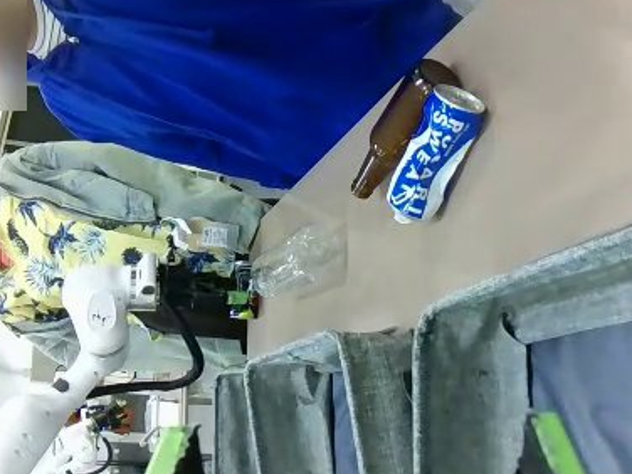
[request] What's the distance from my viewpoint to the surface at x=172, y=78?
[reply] 82 centimetres
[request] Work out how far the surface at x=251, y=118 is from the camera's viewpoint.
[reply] 88 centimetres
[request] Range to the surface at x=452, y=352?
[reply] 46 centimetres
